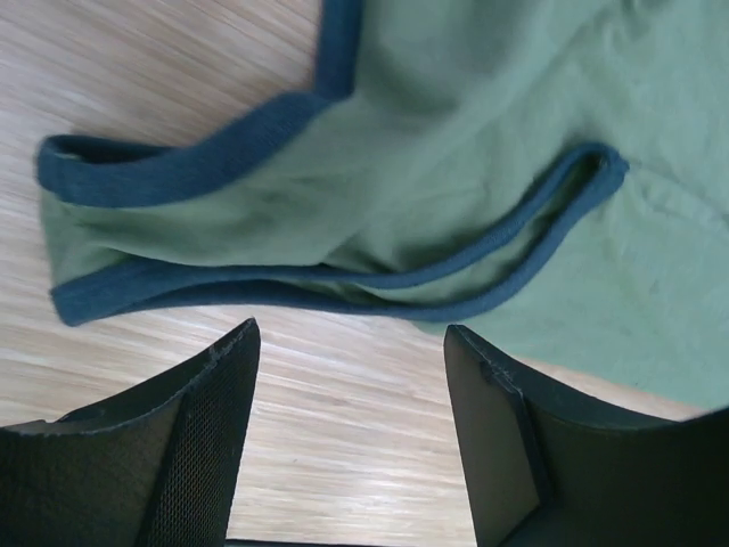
d(the spot at pixel (467,302), the spot at pixel (319,274)) (m) = 0.08
distance from the spot at pixel (305,324) to the spot at pixel (297,309) (m) = 0.01
d(the spot at pixel (363,115), the spot at pixel (343,415)) (m) = 0.18
the spot at pixel (343,415) vs the spot at pixel (297,309) farther = spot at pixel (343,415)
lens-to-spot at pixel (363,115) distance (m) = 0.16
depth of the spot at pixel (319,274) (m) = 0.21
viewer distance to the spot at pixel (205,376) (m) = 0.10
